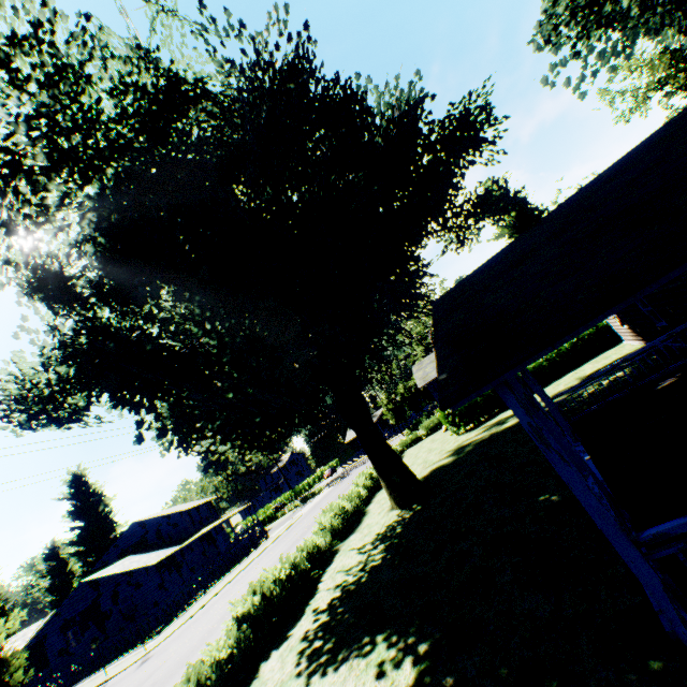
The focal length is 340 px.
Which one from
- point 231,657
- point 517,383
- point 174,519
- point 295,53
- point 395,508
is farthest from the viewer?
point 174,519

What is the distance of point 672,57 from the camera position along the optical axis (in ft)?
102

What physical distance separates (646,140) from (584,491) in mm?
8132

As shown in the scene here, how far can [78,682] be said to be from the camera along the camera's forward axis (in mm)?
25453

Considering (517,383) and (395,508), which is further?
(395,508)

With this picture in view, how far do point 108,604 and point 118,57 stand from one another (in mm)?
42074

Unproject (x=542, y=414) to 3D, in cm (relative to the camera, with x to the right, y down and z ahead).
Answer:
(377, 135, 650)

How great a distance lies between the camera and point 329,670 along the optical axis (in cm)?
762

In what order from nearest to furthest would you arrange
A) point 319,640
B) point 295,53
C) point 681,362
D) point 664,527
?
point 664,527 < point 319,640 < point 681,362 < point 295,53

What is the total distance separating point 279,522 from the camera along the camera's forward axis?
159 feet

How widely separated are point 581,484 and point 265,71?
1698cm

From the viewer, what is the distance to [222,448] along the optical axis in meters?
12.8

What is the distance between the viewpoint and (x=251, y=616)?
11328mm

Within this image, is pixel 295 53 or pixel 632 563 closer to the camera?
pixel 632 563

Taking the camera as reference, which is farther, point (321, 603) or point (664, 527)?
point (321, 603)

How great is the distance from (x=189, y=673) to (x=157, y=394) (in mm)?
7550

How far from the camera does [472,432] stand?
76.7 feet

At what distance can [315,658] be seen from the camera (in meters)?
8.44

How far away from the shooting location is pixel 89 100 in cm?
1150

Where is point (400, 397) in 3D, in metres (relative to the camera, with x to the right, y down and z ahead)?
(8.40, 7.93, 50.25)

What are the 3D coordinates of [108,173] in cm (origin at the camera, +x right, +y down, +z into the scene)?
(-643, -467, 942)

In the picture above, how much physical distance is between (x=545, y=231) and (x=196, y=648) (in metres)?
21.0

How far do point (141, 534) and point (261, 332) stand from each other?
151ft
